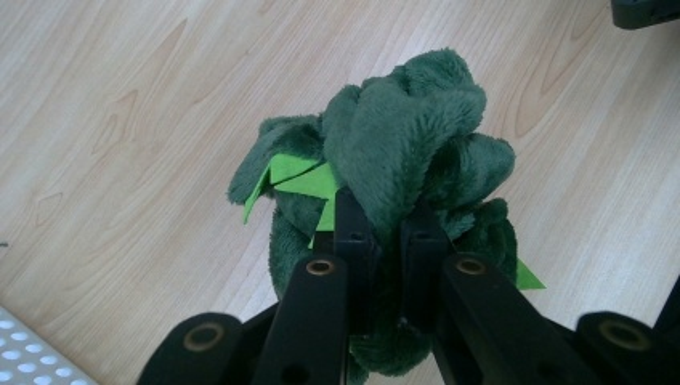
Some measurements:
Prompt: which is nearer, the spot at (364, 201) or the spot at (228, 66)
Response: The spot at (364, 201)

Prompt: Between the spot at (438, 106) and the spot at (549, 334), which is further from where the shot was taken?
Response: The spot at (438, 106)

Prompt: I'd like the distance from the camera to the spot at (671, 190).
Response: 23.6 cm

Prompt: how far away is the spot at (228, 66) from the spot at (364, 201)
Response: 22.9 cm

